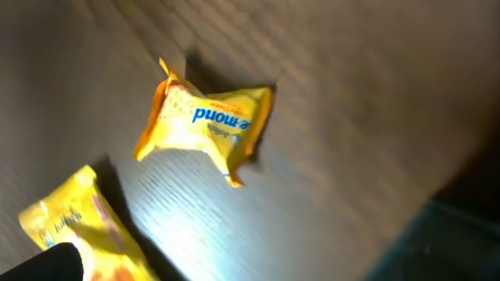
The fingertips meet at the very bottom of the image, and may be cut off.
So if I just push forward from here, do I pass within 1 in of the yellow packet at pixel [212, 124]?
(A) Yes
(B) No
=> A
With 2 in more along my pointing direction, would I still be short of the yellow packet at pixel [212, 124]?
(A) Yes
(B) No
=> A
